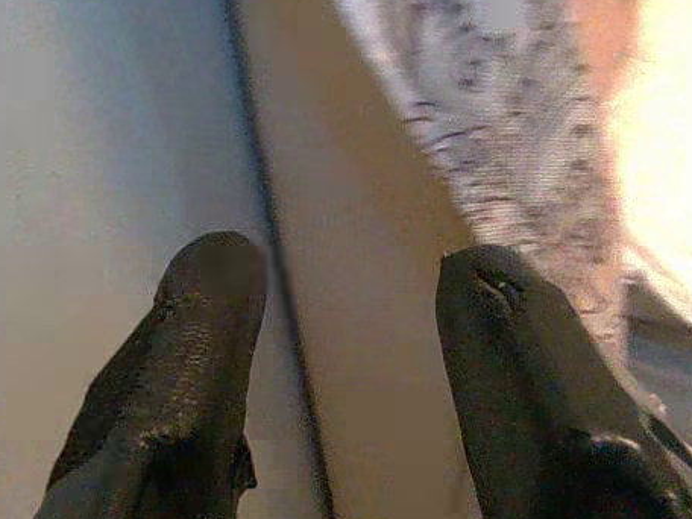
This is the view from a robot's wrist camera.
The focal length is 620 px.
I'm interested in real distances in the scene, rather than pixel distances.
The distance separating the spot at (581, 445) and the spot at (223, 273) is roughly 47mm.
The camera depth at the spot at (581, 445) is 61mm.
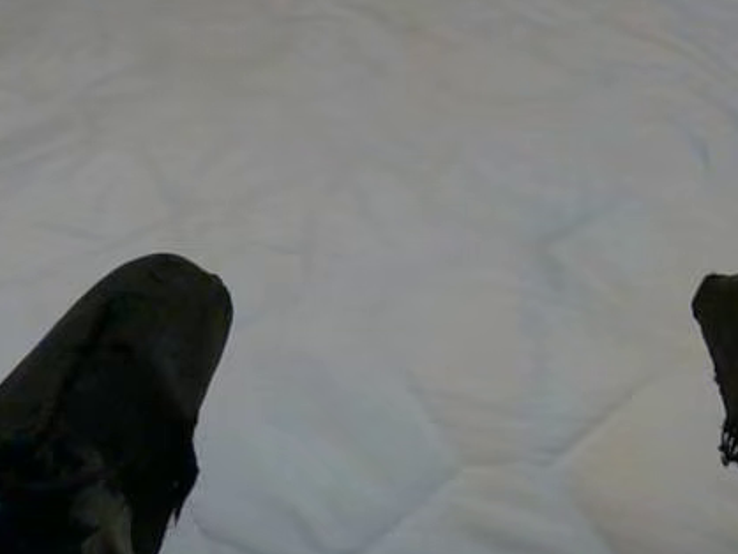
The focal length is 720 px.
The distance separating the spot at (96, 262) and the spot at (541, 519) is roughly 272mm.
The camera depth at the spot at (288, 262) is 390mm.
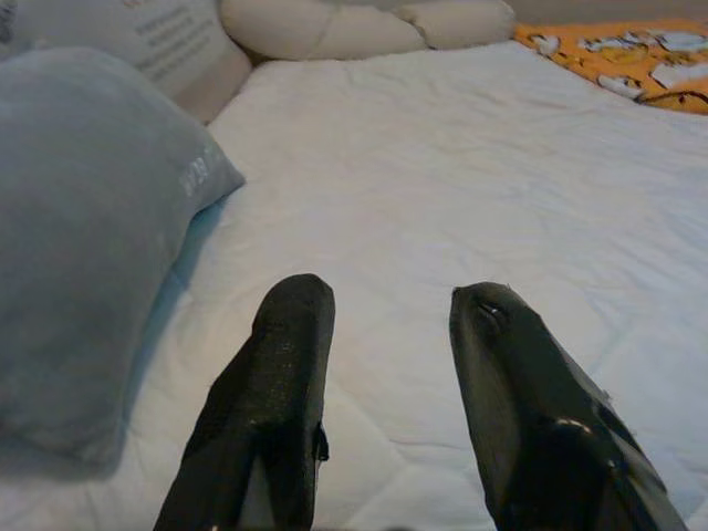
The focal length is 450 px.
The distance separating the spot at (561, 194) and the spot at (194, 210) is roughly 413mm.
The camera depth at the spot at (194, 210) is 458mm.
